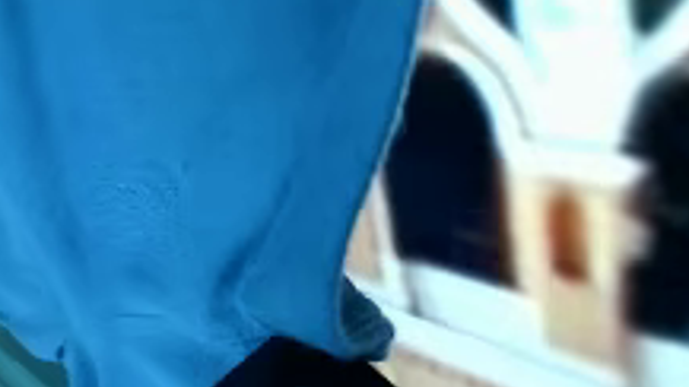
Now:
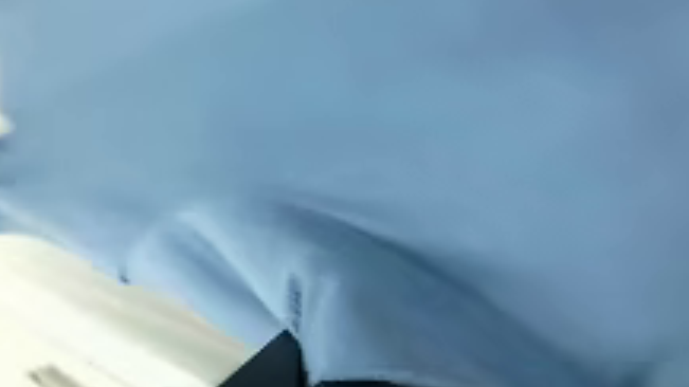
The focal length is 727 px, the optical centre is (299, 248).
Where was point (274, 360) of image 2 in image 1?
on the gripper
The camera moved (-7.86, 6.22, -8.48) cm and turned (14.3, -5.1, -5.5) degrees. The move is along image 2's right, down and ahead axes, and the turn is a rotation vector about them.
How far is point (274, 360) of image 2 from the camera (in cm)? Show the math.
Match in image 1: it moves with the camera, so can't triangulate
Depth by eye ≈ 17.1 cm
